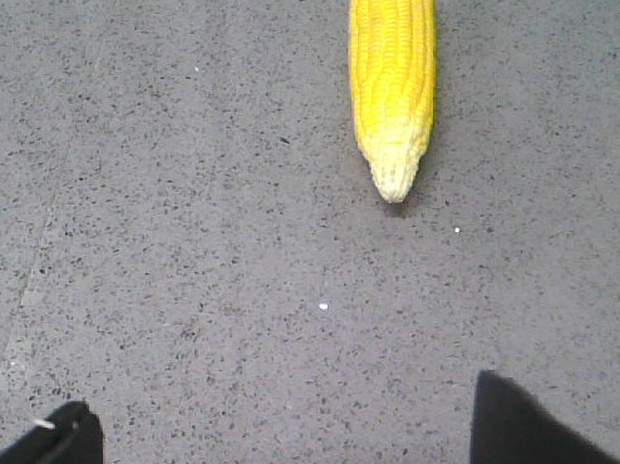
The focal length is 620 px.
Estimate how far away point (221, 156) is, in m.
0.36
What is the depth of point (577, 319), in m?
0.31
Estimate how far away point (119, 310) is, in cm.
30.3
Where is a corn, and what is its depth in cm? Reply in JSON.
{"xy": [390, 49], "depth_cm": 33.7}
